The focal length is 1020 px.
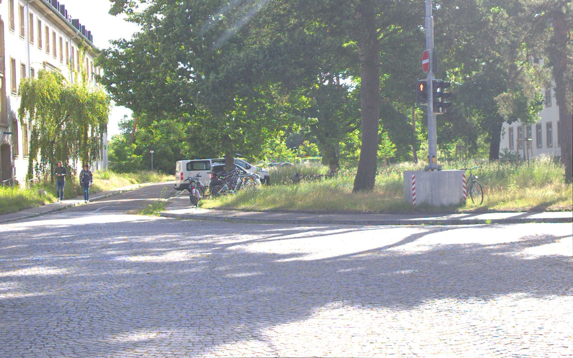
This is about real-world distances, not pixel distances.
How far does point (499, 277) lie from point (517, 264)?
1610mm

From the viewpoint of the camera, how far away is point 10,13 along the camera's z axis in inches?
2142

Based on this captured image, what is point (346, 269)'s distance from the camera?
1414cm

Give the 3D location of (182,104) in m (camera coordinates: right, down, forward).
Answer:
(-4.64, -3.22, 46.64)

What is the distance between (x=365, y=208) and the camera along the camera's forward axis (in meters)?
27.5

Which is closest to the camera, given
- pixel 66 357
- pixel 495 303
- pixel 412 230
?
pixel 66 357

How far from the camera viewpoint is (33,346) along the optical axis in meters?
8.57

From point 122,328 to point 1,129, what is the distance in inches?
1755

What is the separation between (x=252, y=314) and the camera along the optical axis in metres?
10.1

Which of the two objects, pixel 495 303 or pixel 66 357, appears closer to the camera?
pixel 66 357

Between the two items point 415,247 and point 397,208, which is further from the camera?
point 397,208

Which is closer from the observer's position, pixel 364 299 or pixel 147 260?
pixel 364 299

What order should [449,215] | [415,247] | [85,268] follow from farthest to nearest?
[449,215] > [415,247] > [85,268]

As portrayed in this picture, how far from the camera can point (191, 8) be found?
4409cm

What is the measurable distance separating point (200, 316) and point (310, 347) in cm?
205

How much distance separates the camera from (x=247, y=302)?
10951mm

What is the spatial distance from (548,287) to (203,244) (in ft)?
26.7

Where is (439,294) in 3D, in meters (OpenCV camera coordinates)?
(1.72, 1.31, 11.38)

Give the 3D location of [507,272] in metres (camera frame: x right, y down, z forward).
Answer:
(2.91, 1.26, 13.34)

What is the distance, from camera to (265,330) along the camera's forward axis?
9.09 meters

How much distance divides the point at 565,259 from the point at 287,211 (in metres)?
14.7

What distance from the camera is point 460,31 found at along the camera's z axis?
29.3 meters

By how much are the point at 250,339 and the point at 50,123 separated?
52.2 m
